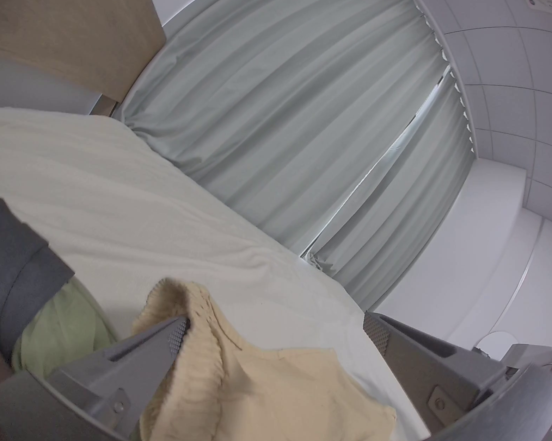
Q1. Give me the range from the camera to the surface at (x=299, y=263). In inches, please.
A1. 43.4 in

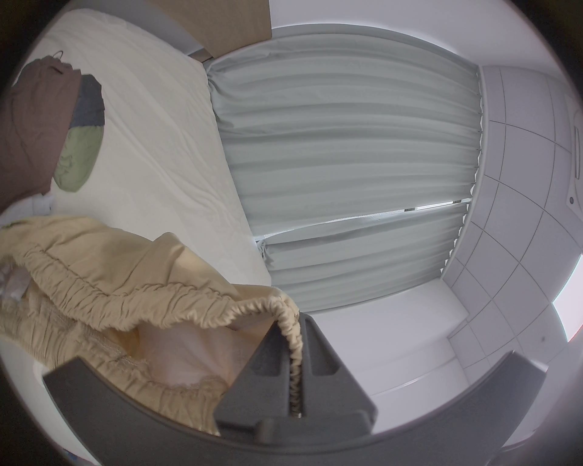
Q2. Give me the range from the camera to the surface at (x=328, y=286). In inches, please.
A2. 68.6 in

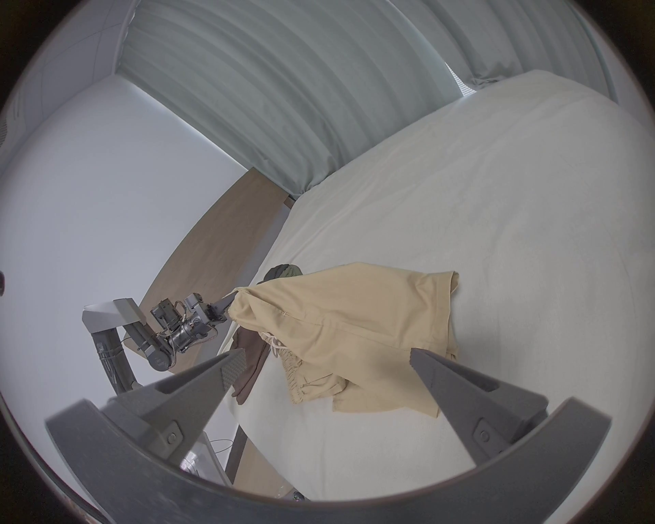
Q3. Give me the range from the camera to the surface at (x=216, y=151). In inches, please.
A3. 45.8 in

